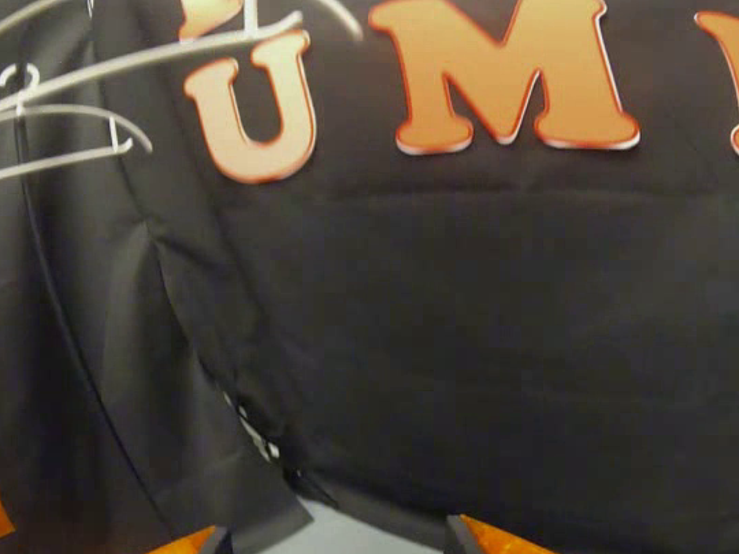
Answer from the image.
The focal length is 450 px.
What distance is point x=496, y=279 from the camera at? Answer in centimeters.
Close to 71.9 cm.

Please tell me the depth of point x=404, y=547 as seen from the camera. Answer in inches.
That's 49.4 in.

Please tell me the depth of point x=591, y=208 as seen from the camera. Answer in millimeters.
It's roughly 588 mm from the lens.

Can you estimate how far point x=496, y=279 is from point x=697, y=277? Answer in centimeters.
Close to 34.5 cm.

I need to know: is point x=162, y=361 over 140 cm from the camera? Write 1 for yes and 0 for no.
0

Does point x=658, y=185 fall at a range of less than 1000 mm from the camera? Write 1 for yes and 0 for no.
1

